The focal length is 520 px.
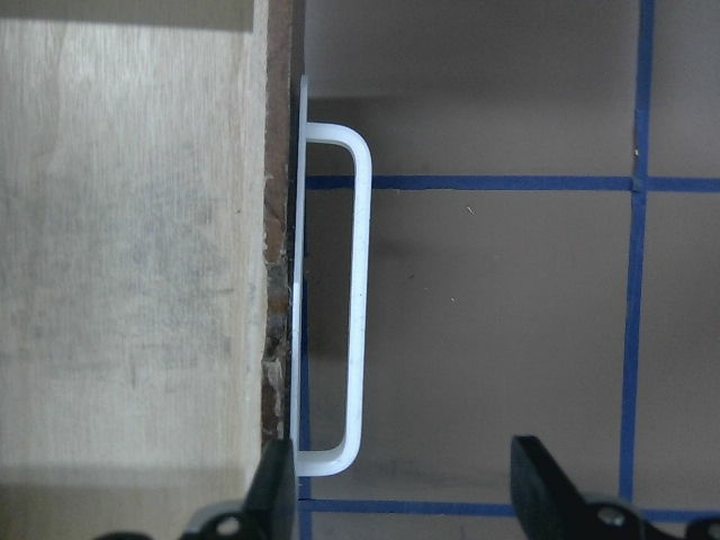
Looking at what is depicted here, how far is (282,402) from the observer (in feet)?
0.683

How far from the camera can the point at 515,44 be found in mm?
347

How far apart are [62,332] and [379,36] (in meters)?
0.267

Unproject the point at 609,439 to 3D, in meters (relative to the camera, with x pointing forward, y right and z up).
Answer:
(0.367, 0.174, -0.118)

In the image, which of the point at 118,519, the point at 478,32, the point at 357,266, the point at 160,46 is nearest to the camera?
the point at 357,266

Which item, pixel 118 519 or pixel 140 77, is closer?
pixel 140 77

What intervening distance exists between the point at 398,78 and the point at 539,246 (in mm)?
150

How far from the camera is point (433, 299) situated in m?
0.367

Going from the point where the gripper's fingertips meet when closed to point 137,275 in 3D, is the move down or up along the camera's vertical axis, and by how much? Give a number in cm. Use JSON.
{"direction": "up", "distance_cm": 5.6}

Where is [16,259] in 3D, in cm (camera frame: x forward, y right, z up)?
(25.6, -17.0, 0.6)

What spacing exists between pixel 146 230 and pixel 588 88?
290 millimetres

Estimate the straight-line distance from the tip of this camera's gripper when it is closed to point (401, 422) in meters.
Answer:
0.223

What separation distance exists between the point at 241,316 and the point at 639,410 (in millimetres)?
284

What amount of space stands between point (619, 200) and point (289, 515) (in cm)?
30.6

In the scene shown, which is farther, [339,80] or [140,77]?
[339,80]

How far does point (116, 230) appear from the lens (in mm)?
257

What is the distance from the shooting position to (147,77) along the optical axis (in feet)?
0.823

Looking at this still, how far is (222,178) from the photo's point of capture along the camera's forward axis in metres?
0.258

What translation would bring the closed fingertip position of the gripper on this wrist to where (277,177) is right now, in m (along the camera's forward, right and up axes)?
(0.035, -0.044, 0.093)

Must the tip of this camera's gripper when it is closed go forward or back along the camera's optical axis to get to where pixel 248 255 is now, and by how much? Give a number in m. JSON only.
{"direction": "forward", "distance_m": 0.102}

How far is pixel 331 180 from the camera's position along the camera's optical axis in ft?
1.199

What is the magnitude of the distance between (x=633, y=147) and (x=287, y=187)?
0.264 m

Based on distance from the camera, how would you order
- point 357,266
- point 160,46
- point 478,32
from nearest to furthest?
1. point 357,266
2. point 160,46
3. point 478,32

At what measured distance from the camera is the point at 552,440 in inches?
14.57

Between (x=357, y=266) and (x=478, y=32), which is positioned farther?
(x=478, y=32)

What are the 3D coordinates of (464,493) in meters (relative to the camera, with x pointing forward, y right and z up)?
(0.378, 0.074, -0.160)

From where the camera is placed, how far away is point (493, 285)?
1.191 ft
